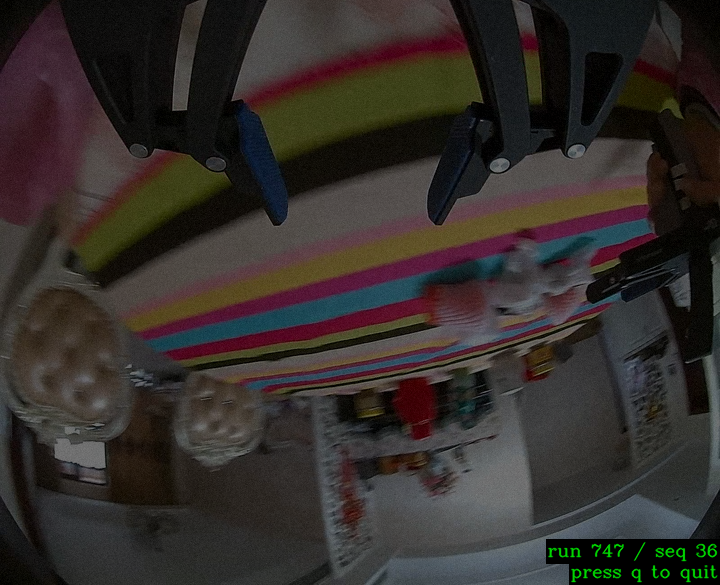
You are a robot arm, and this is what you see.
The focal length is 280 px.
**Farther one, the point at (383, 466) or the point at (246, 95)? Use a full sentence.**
Comparing the point at (246, 95) and the point at (383, 466), the more distant object is the point at (383, 466).

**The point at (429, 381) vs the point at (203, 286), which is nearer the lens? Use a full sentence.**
Between the point at (429, 381) and the point at (203, 286), the one closer to the camera is the point at (203, 286).

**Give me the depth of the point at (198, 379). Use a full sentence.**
In camera coordinates, the point at (198, 379) has a depth of 41.3 inches.

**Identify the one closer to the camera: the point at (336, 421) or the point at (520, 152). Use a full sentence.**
The point at (336, 421) and the point at (520, 152) differ in depth, and the closer of them is the point at (520, 152).

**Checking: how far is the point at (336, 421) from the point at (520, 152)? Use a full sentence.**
The point at (336, 421) and the point at (520, 152) sit about 116.2 inches from each other.

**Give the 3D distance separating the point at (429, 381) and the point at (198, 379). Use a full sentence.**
From the point at (429, 381) to the point at (198, 379) it is 39.5 inches.

